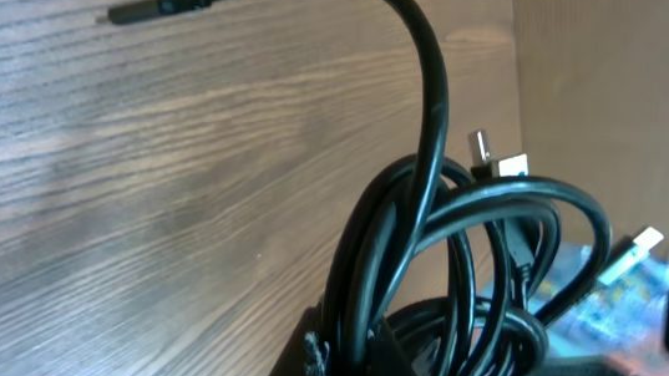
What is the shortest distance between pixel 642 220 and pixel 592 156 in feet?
0.47

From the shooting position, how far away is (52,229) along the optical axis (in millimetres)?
245

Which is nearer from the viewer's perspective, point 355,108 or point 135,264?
point 135,264

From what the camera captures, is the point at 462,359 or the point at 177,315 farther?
the point at 177,315

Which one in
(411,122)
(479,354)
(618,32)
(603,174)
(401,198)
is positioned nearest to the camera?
(401,198)

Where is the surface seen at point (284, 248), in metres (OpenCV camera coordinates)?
(-0.045, 0.055, 0.372)

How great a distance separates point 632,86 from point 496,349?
2.240ft

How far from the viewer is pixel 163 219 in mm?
291

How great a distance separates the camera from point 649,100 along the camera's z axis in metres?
0.62

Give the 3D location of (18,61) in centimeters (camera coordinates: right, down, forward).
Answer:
(-17.3, -6.9, 22.7)

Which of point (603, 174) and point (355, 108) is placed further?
point (603, 174)

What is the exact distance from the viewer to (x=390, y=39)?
0.46 m

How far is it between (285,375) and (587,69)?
77.4cm

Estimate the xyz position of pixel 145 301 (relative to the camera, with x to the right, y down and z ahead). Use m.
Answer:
(-0.131, 0.079, 0.286)

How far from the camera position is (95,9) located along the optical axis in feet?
0.82

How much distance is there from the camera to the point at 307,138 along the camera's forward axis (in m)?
0.38

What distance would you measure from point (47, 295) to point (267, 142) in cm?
18.4

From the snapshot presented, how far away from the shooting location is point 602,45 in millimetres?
633

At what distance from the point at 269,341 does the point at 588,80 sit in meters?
0.66

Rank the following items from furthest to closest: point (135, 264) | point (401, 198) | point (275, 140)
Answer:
point (275, 140) > point (135, 264) > point (401, 198)

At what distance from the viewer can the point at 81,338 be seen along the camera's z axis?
0.26 m

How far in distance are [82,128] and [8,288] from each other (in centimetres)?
9.8

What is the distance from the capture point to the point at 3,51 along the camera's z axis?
0.22 metres
